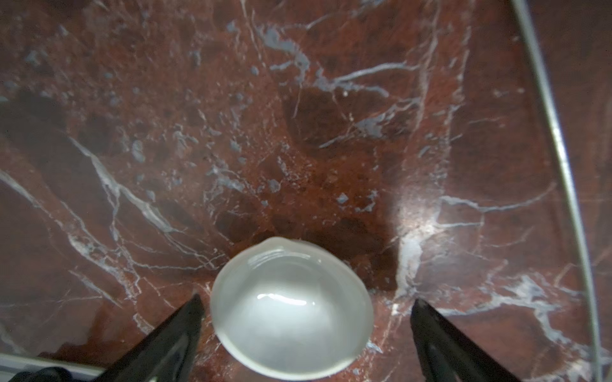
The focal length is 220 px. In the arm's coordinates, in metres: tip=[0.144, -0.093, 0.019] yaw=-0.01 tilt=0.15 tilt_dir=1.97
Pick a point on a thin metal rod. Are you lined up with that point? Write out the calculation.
Thin metal rod: pixel (528, 29)
Spot straight below the gripper: (304, 285)
Offset right in the picture ≈ 0.073 m
Offset up in the picture ≈ 0.102 m
Picture right, in the arm's axes = (cos(yaw), sin(yaw)) = (cos(-0.01), sin(-0.01)) = (1.000, -0.010)
Picture up, in the arm's axes = (-sin(yaw), cos(yaw)) = (0.010, 1.000)
Move = offset right × picture right + offset up × picture up = 0.073 × (1.000, -0.010) + 0.102 × (0.010, 1.000) = (0.074, 0.101) m
New position = tip + move = (0.144, -0.093) + (0.074, 0.101) = (0.218, 0.008) m
Distance to move = √(0.074² + 0.101²) = 0.125 m
Lined up (within 0.02 m)? 0.125 ≥ 0.02, so no
